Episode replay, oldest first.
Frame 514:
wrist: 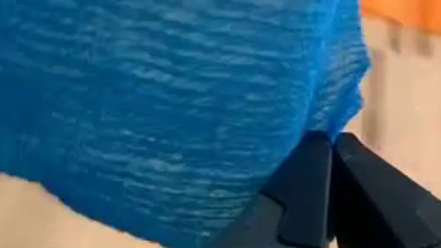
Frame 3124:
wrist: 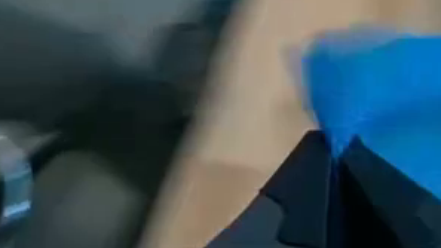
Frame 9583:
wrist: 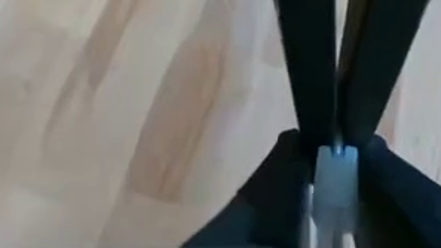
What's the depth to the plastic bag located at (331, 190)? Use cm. 9.2 centimeters
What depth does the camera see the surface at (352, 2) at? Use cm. 9.7 centimeters
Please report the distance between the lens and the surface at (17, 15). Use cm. 25.7 centimeters
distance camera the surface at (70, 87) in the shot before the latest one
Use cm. 58.6 centimeters
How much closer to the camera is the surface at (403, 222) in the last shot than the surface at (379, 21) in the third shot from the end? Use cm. 24.9 centimeters
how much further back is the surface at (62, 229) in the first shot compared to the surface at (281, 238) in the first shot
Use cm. 17.8 centimeters
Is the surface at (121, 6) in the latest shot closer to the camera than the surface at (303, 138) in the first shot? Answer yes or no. no
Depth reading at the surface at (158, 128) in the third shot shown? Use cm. 24.9 centimeters
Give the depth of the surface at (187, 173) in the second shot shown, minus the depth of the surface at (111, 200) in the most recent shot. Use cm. 7.0 centimeters
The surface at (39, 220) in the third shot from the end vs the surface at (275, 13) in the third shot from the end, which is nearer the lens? the surface at (275, 13) in the third shot from the end
